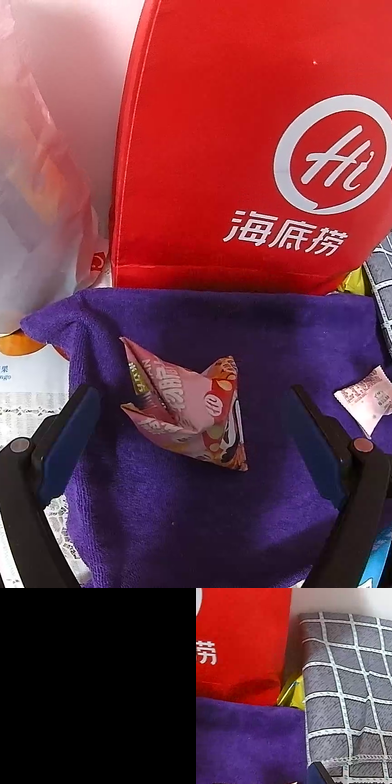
What is the depth value of the towel near x=226, y=736? Measure in centimeters. No need to be exact.
Answer: 21cm
Estimate depth: pixel x=289, y=669. Measure in centimeters. No need to be exact.
Answer: 26cm
Determine the distance from pixel x=264, y=692 to the towel near x=226, y=736. Measure in centimeters. No need to be exact.
Answer: 6cm
Can you estimate how far pixel x=239, y=599 is from pixel x=360, y=723? Measure in centimeters. No need to be exact.
Answer: 15cm
In terms of depth, which comes first from the camera: pixel x=239, y=599 or pixel x=360, y=723?
Answer: pixel x=239, y=599
How far back from the lens is pixel x=265, y=687? Measure in centimeters. No need to be exact.
Answer: 22cm
Tell me the distance from the viewpoint to pixel x=245, y=742. Measure in centimeters. No need to be exact.
Answer: 21cm
Quick one: depth of pixel x=264, y=692? Measure in centimeters. No need to be exact.
Answer: 22cm
